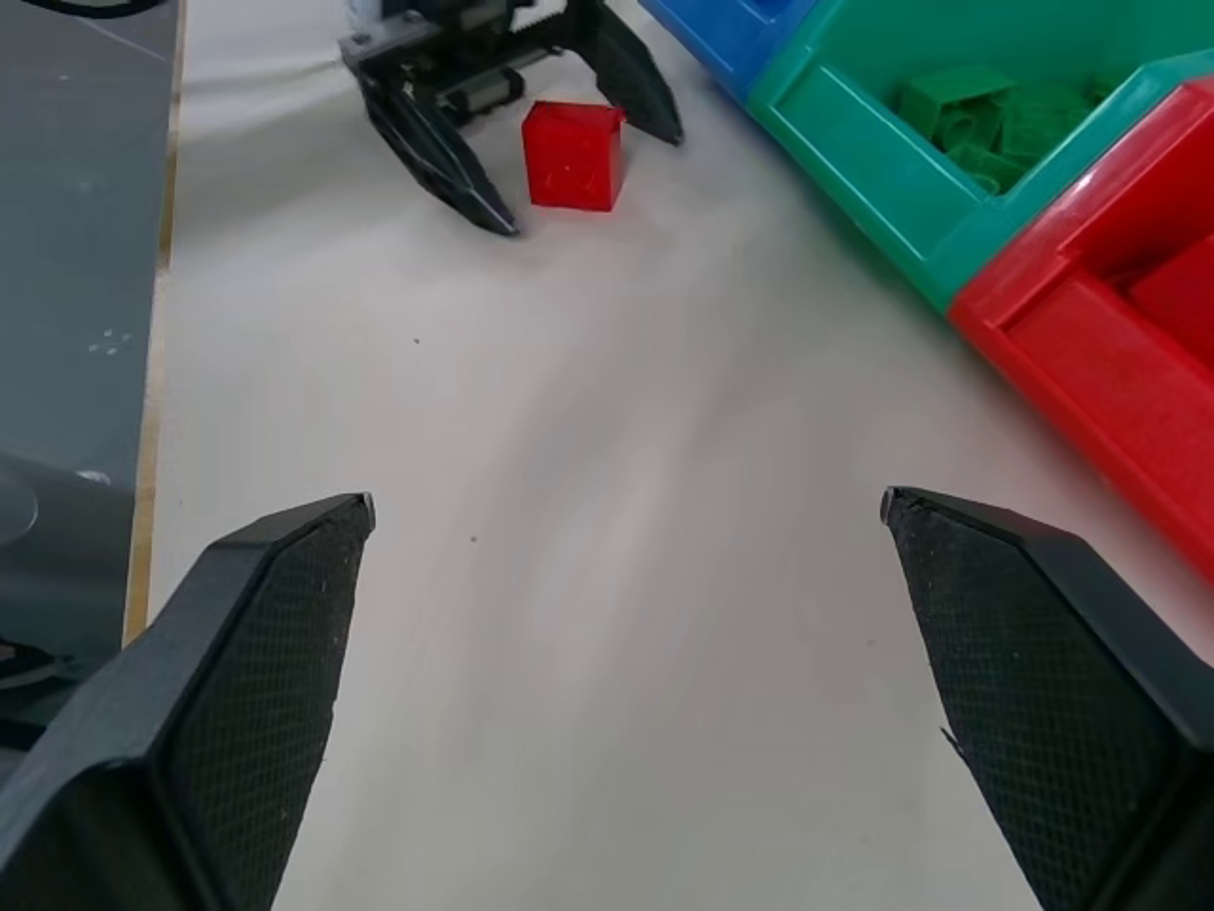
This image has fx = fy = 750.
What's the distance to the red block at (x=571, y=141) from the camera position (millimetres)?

Around 255mm.

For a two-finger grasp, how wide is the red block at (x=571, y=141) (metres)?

Roughly 0.033m.

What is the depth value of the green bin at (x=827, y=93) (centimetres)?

23.8cm, roughly.

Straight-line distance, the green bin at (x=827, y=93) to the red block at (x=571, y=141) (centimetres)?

Around 8.4cm, point to point.

